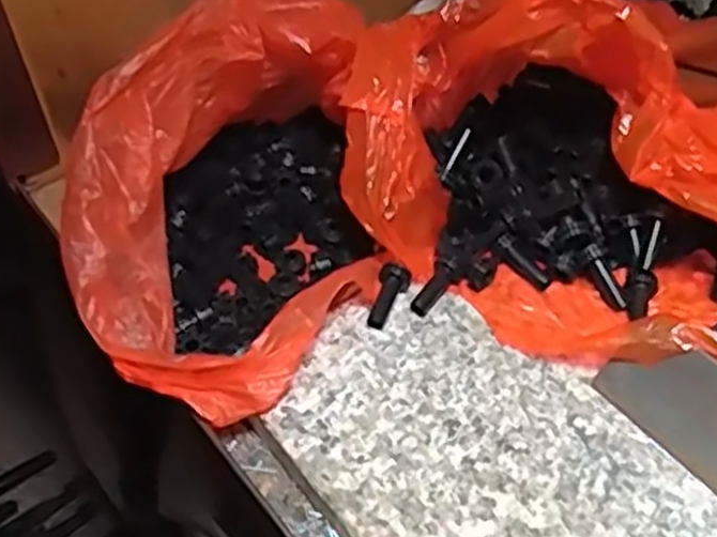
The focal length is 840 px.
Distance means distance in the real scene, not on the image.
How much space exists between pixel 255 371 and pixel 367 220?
0.10 m

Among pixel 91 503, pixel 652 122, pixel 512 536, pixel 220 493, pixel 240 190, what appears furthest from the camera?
pixel 91 503

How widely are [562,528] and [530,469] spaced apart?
32 millimetres

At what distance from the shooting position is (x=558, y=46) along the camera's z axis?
448mm

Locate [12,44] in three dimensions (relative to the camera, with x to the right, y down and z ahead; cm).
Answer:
(-21.8, -14.1, 53.1)

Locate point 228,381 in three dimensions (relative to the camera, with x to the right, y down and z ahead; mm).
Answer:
(-66, 57, 431)

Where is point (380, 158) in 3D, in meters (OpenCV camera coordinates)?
(0.012, -0.060, 0.459)

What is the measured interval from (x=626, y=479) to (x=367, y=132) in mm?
222

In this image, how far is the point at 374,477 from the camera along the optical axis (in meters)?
0.41

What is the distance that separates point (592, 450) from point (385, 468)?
102mm

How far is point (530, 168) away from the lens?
51.1 cm

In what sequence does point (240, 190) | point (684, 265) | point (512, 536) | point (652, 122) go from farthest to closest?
point (240, 190), point (684, 265), point (652, 122), point (512, 536)

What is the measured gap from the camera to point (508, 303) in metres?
0.48

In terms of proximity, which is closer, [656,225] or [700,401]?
[700,401]

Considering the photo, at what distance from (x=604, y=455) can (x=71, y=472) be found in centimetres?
100.8

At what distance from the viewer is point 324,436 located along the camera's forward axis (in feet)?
1.39

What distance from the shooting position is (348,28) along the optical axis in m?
0.49

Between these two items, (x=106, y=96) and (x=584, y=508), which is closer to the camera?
(x=584, y=508)

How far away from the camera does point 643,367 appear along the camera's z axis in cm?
42.0

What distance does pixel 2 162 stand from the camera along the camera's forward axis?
63.0cm

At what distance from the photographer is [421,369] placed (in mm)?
449

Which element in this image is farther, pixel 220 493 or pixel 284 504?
pixel 220 493

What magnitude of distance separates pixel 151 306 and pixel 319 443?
127mm
